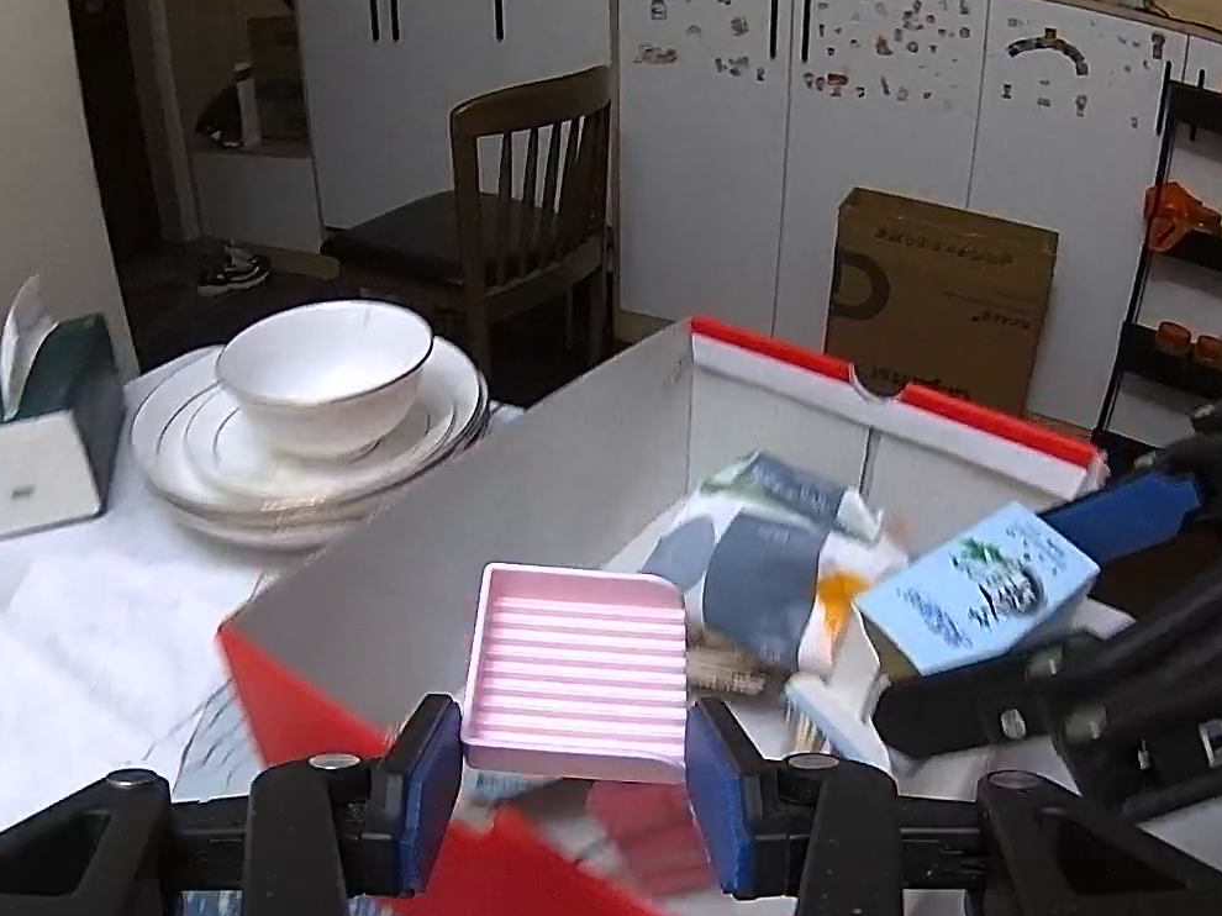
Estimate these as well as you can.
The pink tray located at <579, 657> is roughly 4.1 cm across.
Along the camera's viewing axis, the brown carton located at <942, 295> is 167.1 cm out.
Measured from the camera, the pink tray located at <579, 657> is 17.9 cm away.
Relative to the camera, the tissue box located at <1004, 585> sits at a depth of 19.7 cm.
